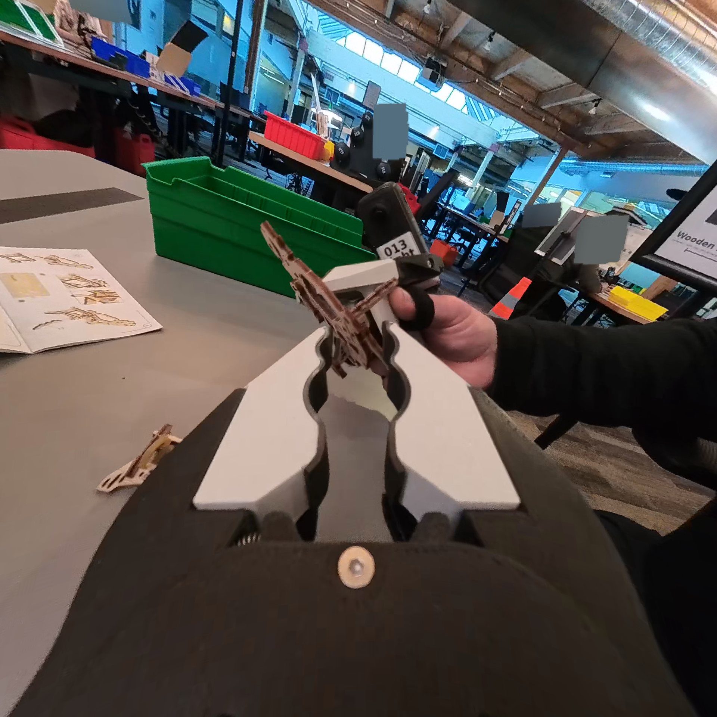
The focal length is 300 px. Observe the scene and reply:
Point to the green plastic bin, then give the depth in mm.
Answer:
[241,217], 361 mm

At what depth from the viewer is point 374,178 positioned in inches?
64.52

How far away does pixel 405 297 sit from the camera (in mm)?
212

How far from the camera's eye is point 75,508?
157 mm

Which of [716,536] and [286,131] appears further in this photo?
[286,131]

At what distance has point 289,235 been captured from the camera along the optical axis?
0.376 metres

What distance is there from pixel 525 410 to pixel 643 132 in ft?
24.314

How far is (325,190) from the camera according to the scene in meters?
1.636

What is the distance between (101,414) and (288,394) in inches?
7.39

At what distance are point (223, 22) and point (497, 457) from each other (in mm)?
7734

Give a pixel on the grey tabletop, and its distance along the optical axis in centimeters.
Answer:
(194, 349), 28.1 centimeters

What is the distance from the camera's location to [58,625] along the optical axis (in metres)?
0.125

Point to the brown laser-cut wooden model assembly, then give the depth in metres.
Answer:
(341, 329), 0.158 metres

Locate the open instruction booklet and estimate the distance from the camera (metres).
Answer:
(70, 295), 0.273 metres

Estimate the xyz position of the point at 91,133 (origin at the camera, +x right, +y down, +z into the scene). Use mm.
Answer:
(-1762, -1481, 1984)

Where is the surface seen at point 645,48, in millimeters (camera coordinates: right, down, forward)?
(2885, -3110, 3020)

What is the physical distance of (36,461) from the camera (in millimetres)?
167

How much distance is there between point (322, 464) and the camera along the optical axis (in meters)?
0.074

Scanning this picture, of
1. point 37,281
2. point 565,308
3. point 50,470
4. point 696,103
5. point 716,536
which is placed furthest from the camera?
point 696,103

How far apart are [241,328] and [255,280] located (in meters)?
0.113
